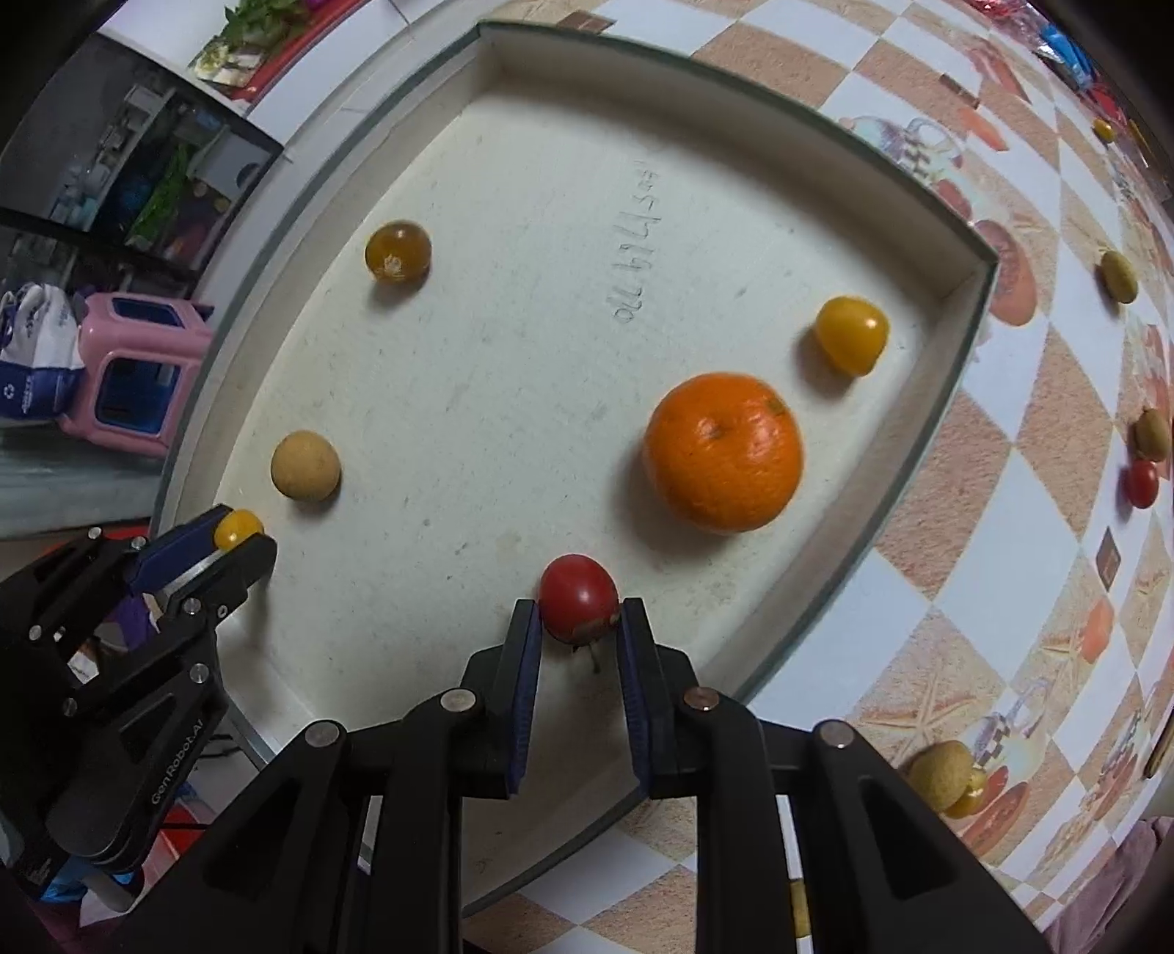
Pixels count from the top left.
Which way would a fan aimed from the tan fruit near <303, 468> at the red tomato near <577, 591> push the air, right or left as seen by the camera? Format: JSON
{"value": "right"}

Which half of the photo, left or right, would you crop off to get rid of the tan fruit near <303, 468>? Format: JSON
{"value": "left"}

